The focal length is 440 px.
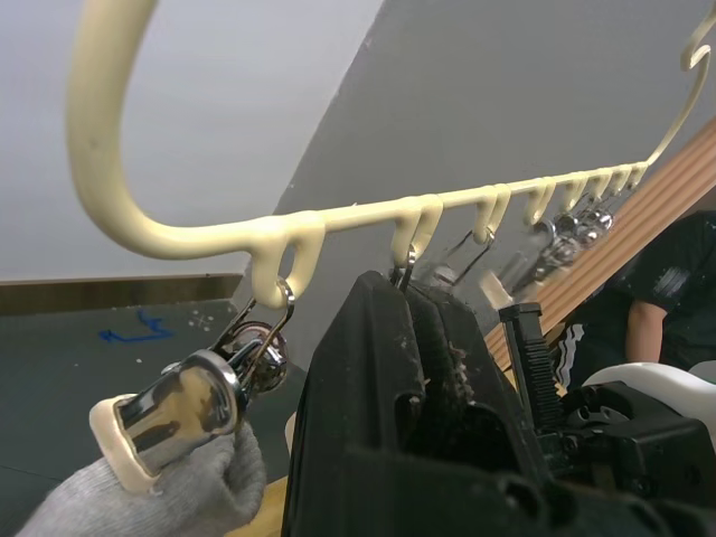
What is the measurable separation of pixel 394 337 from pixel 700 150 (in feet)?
1.53

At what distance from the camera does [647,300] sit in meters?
0.96

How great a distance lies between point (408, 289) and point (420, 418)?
0.04 m

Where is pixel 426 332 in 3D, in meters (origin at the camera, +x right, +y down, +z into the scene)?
(0.012, 0.011, 0.077)

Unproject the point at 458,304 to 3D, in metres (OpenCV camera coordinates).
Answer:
(0.019, 0.007, 0.083)

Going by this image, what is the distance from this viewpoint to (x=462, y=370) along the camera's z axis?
2.70 inches

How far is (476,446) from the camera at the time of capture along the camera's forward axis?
64 millimetres

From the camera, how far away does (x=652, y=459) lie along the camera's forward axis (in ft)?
0.42

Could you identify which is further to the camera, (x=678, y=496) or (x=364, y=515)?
(x=678, y=496)

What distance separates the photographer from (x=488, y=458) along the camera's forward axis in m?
0.06

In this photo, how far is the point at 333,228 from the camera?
8.5 cm

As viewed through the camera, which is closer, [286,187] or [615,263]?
[615,263]

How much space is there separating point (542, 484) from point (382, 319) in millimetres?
34

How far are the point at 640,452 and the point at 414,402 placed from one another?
0.346 feet

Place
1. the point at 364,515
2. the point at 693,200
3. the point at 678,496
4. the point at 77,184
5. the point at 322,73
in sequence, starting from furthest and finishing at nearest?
the point at 322,73, the point at 693,200, the point at 678,496, the point at 77,184, the point at 364,515

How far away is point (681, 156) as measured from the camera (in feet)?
1.33

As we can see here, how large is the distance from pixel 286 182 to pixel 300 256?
1029mm

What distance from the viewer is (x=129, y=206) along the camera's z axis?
70mm

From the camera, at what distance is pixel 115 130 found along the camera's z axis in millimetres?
67

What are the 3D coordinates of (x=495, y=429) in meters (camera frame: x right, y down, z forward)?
(0.020, 0.023, 0.063)

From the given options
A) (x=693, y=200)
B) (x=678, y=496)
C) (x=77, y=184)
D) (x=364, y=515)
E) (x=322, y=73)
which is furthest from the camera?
(x=322, y=73)

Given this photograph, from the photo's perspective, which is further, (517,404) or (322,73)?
(322,73)
